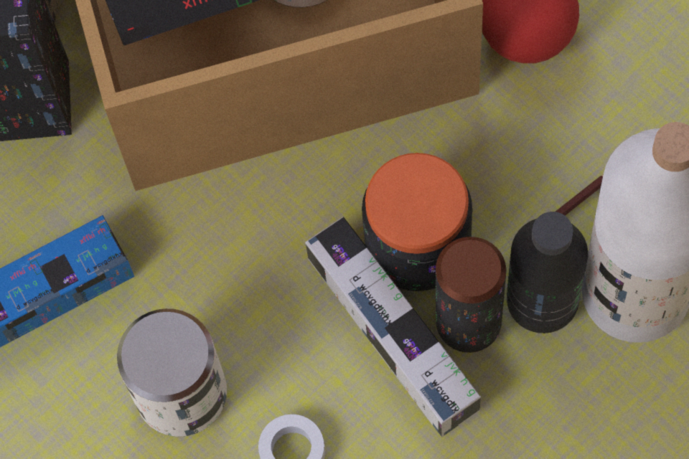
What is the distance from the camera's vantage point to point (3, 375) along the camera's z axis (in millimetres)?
1701

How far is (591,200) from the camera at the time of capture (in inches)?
68.19

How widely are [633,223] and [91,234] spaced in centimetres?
46.6

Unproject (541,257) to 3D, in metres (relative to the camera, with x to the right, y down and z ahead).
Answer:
(0.147, 0.021, 1.571)

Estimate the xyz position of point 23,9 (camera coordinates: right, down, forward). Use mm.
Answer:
(-244, -167, 1594)

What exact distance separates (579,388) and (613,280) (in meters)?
0.14

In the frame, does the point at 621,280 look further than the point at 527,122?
No

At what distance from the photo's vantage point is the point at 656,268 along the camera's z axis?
1.52 m

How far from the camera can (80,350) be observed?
1706 millimetres

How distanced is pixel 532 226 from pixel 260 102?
0.24 metres

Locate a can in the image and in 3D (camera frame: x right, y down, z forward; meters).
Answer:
(172, 371), at (-0.129, 0.107, 1.581)

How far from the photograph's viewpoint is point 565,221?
1.56 meters

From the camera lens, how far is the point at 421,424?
167.2 centimetres

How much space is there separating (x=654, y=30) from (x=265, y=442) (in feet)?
1.60

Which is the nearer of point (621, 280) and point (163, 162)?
point (621, 280)

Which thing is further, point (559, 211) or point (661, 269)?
point (559, 211)

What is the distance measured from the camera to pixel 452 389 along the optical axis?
163.6 cm

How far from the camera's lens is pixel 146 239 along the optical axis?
1737mm
